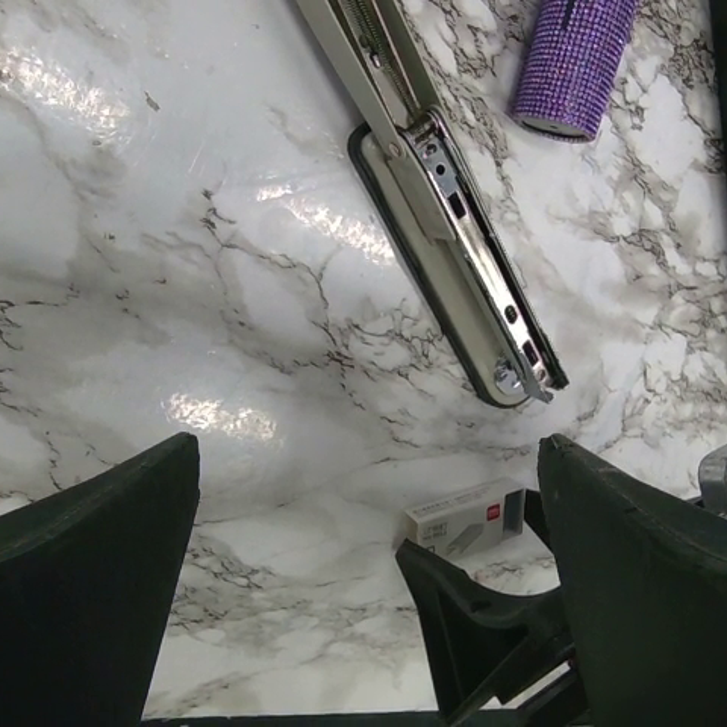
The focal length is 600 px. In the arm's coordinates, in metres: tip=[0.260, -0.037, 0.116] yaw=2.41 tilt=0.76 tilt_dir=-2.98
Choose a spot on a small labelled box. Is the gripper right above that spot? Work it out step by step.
Small labelled box: at (467, 523)
Spot straight below the gripper: (245, 350)
Gap right in the image ≈ 0.103 m
Gap up in the image ≈ -0.105 m
Image right, in the arm's axes = (cos(yaw), sin(yaw)) = (cos(2.41), sin(2.41)) = (-0.744, 0.668)
Image up, in the arm's axes = (-sin(yaw), cos(yaw)) = (-0.668, -0.744)
Move = gap right · image right + gap up · image up = 0.103 · (-0.744, 0.668) + (-0.105) · (-0.668, -0.744) = (-0.006, 0.147) m
Goal = tip + move = (0.260, -0.037) + (-0.006, 0.147) = (0.254, 0.110) m
Length of the move = √((-0.006)² + 0.147²) = 0.147 m
Lined up (within 0.02 m)? 0.147 ≥ 0.02, so no
